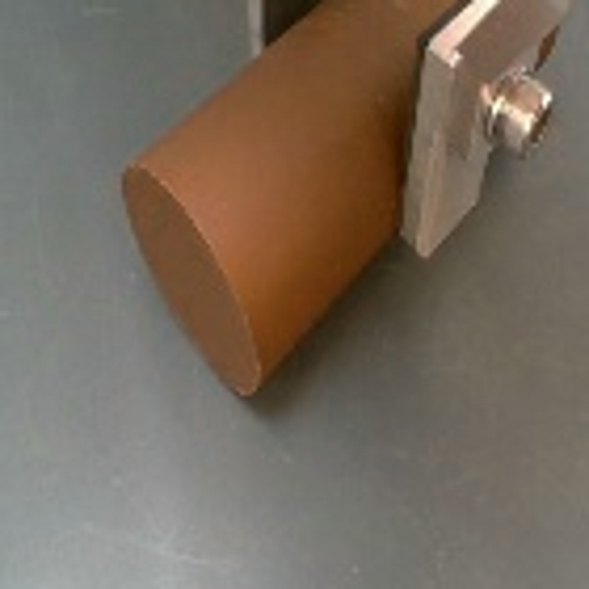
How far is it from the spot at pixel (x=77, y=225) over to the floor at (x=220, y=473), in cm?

That's roughly 6.0 centimeters.

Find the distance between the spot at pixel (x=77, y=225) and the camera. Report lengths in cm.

15.9 centimeters from the camera.

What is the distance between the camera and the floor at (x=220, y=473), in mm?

That's 133 millimeters.

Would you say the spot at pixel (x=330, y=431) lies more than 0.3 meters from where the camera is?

No.

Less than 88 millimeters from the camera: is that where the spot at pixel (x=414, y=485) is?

No.

